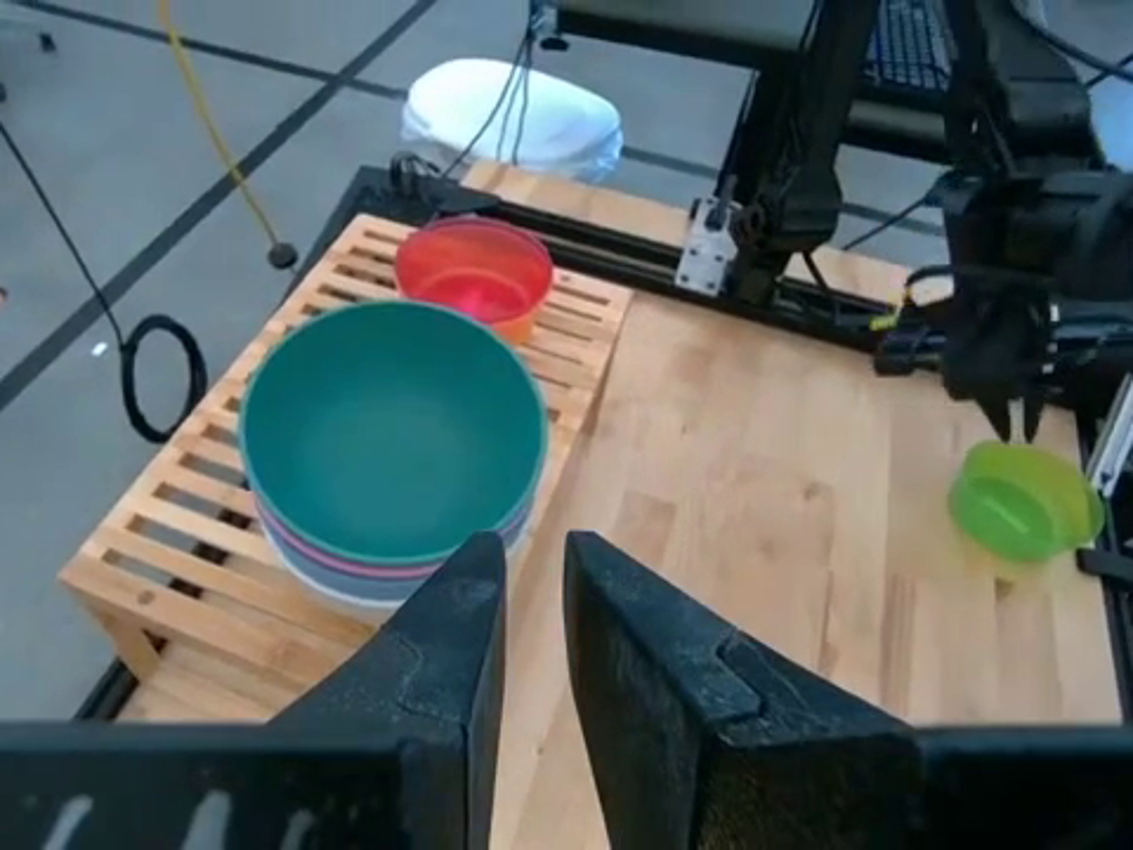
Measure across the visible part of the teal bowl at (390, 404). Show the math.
Actual span ≈ 14.7 cm
Opposite edges: (262, 499), (522, 364)
Apparent span = √((522 − 262)² + (499 − 364)²) = 293 px
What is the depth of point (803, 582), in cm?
66.3
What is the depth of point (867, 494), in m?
0.726
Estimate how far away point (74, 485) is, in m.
1.684
